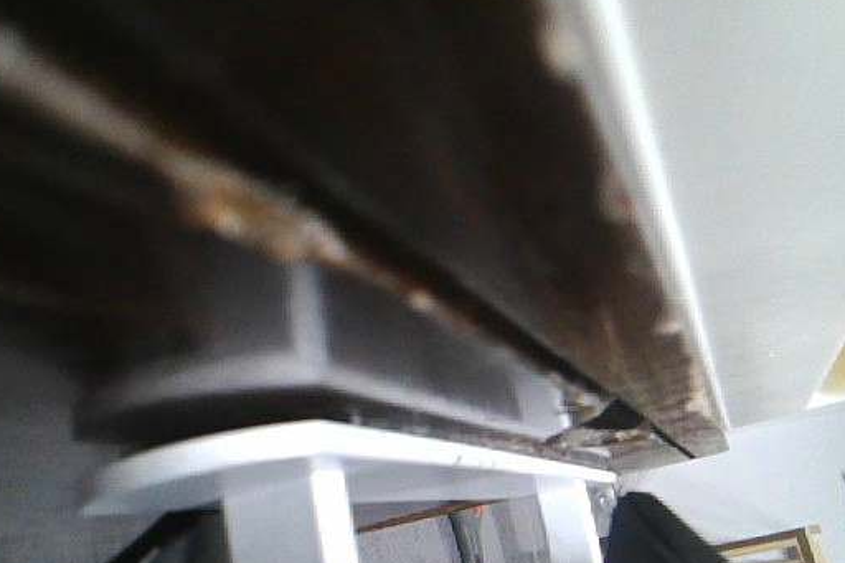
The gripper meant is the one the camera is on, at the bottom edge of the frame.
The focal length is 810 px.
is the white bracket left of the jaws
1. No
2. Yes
2
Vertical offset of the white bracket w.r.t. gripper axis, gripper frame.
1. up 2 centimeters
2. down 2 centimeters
1
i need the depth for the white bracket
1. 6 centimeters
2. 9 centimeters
2
